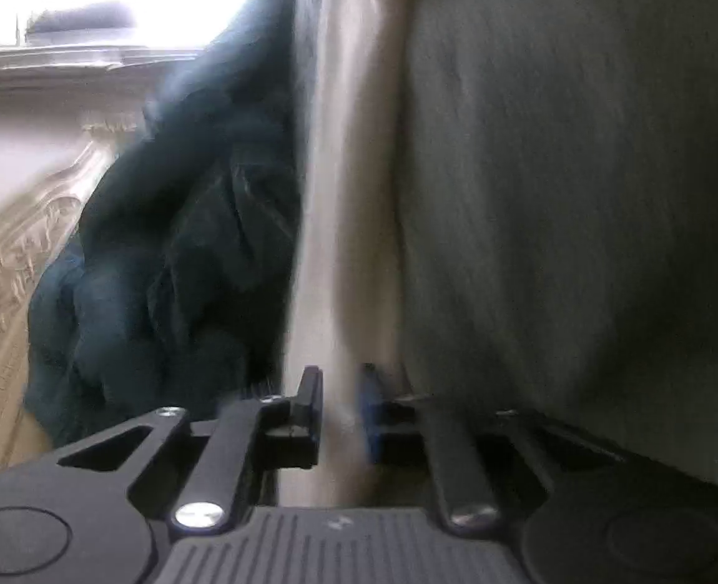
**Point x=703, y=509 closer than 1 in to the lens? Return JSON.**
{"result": false}

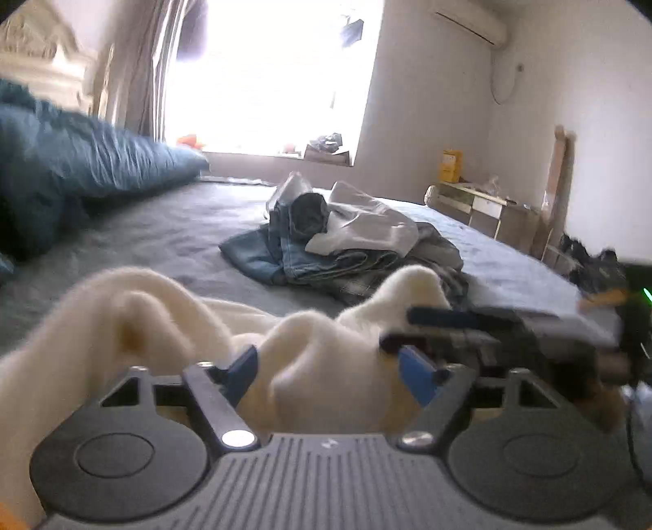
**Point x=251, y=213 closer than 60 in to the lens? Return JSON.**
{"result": true}

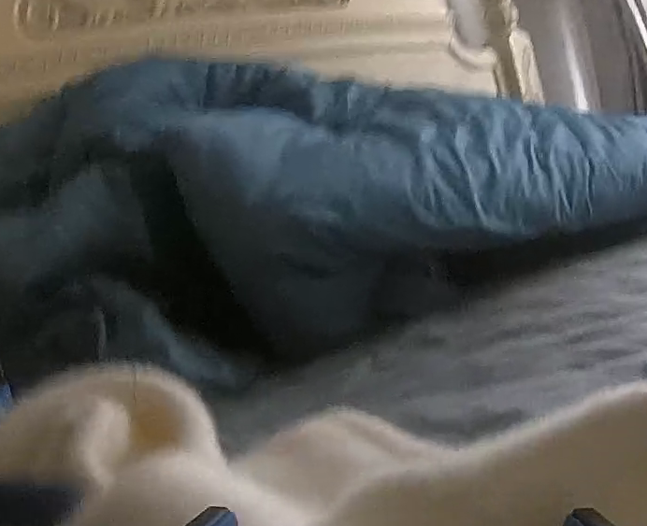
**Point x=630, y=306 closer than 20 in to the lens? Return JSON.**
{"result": false}

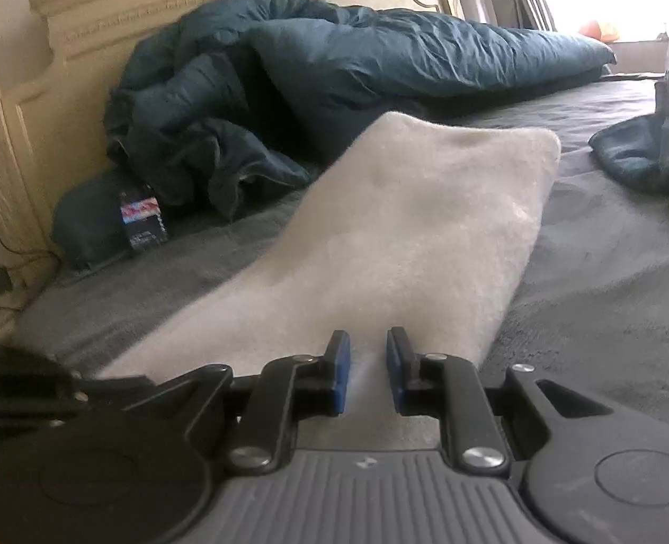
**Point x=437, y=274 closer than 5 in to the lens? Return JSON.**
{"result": false}

